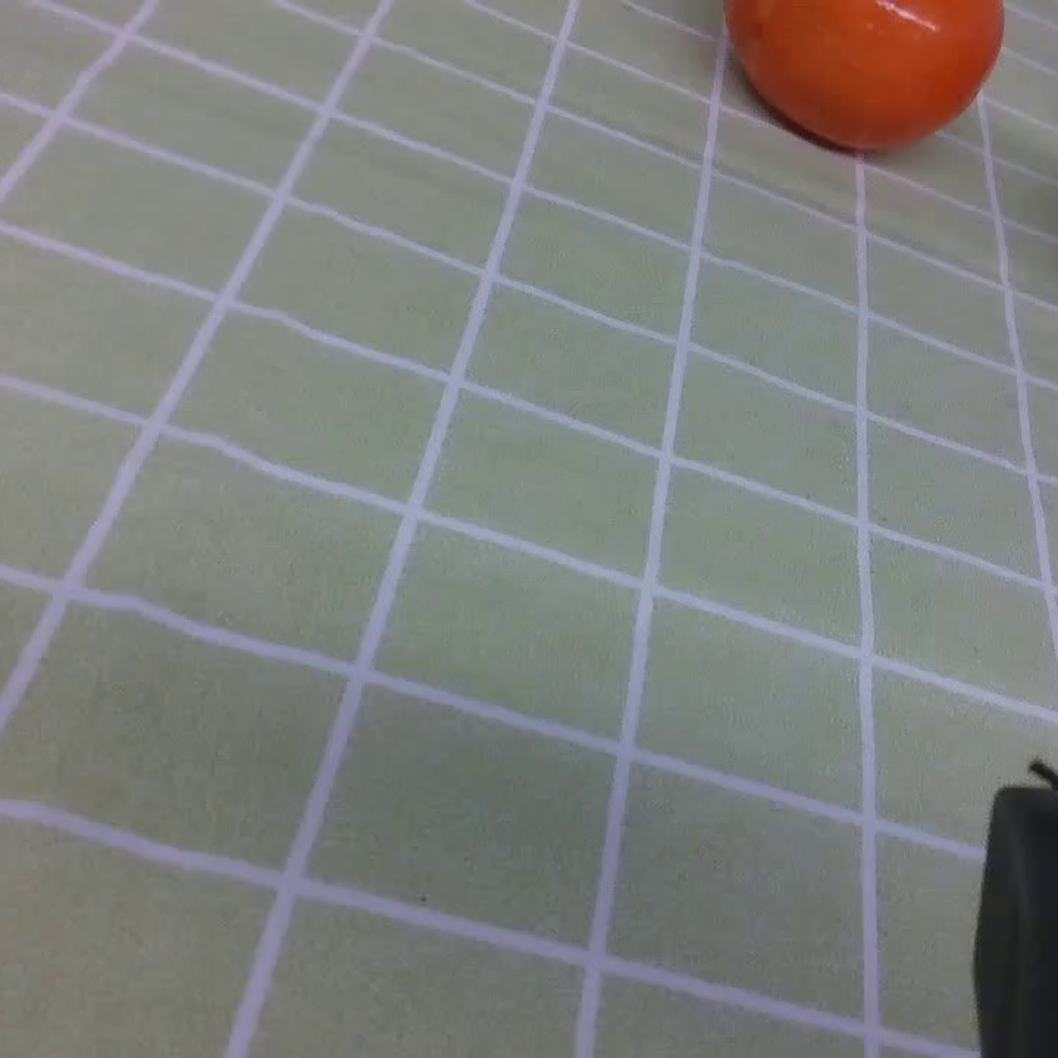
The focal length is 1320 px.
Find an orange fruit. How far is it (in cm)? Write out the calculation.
Location: (869, 68)
Edges: (747, 75), (986, 75)
Span in the image = 986 − 747 = 239 px
True span ≈ 6.8 cm
Depth = focal length × true span / span in the image = 1320 × 6.8 / 239 = 37.6 cm
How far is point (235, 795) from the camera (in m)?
0.20
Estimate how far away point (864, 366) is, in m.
0.33
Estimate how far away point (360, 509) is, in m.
0.24
